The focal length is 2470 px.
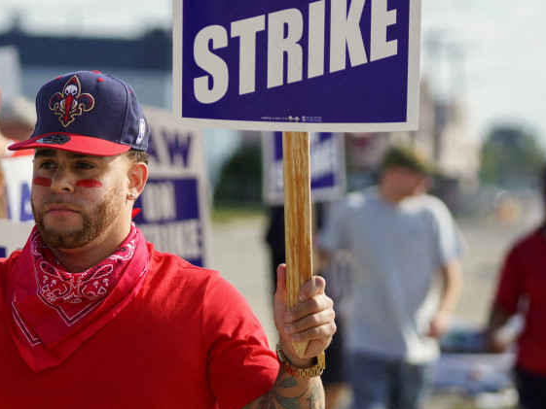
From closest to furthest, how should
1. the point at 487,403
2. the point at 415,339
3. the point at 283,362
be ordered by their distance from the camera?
the point at 283,362 → the point at 415,339 → the point at 487,403

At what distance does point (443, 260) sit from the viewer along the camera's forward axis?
13895mm

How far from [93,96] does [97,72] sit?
0.35m

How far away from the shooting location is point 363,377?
1353cm

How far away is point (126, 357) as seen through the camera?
4.89 m

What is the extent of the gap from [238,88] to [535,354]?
7274mm

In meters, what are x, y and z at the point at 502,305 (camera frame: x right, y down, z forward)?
(1.21, 0.53, 13.09)

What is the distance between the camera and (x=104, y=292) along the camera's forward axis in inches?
196

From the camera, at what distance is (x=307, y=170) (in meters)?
5.01

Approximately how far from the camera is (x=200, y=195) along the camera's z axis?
11.6 m

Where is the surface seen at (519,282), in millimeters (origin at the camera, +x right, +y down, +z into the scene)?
(1283, 405, 12988)

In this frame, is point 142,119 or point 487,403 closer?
point 142,119

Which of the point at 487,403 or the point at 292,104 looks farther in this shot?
the point at 487,403

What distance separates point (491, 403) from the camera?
21362mm

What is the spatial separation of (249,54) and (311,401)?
2.83ft

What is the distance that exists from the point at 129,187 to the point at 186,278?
0.28m

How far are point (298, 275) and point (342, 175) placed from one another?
1412 cm

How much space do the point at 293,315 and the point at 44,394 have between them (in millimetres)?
516

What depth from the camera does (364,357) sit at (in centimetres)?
1357

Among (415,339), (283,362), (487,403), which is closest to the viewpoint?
(283,362)

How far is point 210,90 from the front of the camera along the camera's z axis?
5337 millimetres

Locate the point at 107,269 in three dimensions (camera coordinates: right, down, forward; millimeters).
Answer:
(-334, 132, 5002)

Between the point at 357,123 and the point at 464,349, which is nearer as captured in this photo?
the point at 357,123
